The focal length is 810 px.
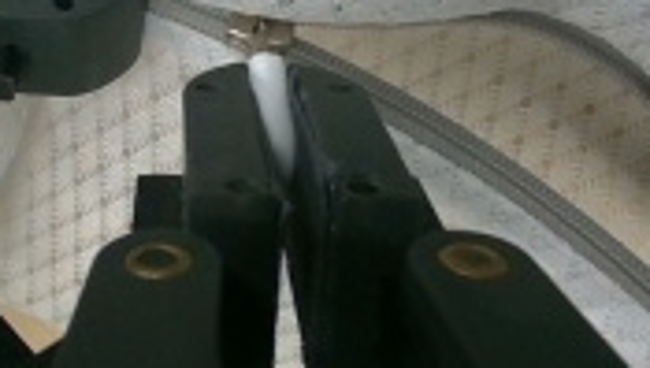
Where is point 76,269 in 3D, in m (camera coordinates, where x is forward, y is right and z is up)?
(0.209, -0.066, -0.023)

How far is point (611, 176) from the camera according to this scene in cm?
15.9

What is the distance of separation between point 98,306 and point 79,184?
147mm

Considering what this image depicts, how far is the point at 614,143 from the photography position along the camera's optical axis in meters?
0.16

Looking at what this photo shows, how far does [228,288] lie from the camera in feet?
0.26

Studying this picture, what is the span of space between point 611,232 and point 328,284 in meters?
0.09

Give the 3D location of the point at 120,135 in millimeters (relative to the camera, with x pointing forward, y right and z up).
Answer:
(197, -51, 12)

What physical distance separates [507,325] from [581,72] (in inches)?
4.12

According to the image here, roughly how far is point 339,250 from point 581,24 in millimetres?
98

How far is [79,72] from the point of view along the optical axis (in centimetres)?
11.4

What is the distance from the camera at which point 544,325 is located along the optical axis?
0.07m

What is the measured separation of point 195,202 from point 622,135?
105 mm

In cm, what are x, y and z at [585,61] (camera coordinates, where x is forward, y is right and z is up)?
(16.0, 4.8, 2.4)

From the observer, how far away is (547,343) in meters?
0.07

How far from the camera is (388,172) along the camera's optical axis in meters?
0.08

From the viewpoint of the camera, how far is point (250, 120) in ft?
0.30

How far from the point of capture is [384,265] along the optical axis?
0.262ft
